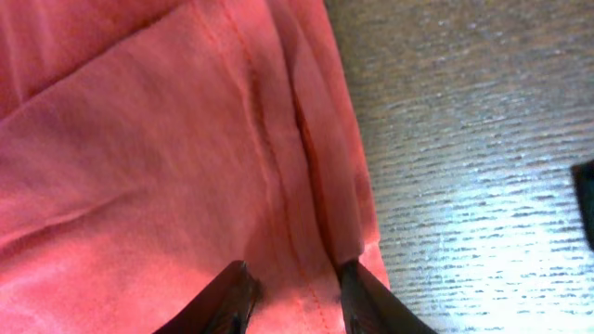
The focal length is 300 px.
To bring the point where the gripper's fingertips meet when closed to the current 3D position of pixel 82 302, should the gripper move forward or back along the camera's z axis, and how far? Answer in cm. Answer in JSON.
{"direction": "forward", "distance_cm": 2.8}

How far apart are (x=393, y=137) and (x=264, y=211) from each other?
4.5 centimetres

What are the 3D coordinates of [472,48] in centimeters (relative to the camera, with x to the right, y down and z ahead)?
(4.5, -2.9, 7.5)

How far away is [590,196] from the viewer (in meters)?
0.08

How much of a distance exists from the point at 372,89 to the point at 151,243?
9.2 cm

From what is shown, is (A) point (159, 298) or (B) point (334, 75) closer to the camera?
(B) point (334, 75)

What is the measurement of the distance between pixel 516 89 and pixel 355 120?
4.1 centimetres

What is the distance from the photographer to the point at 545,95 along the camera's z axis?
0.245 ft

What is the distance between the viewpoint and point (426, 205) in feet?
0.29

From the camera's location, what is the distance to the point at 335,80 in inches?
3.20

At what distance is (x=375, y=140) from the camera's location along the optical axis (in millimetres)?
86

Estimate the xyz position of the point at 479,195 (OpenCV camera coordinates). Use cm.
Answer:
(5.3, 0.8, 8.5)

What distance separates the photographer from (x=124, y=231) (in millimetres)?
110

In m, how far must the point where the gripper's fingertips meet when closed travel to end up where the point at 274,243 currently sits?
0.01

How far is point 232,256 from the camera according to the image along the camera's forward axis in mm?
104

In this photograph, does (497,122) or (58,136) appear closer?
(497,122)

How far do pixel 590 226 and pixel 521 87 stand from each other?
0.04m

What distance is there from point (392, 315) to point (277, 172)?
48mm

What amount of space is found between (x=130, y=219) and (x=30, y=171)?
0.04m

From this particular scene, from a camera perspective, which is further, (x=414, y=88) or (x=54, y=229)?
(x=54, y=229)

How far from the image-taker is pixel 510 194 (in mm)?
83

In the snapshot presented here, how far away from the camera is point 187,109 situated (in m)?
0.09

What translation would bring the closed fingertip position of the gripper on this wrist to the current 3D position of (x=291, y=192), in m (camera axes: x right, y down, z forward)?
(-0.001, -0.027, -0.004)

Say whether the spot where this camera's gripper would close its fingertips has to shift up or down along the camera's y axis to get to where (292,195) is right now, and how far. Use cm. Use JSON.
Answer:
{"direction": "up", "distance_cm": 2.6}

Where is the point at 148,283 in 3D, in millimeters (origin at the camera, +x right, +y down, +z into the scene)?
(-56, 45, 114)
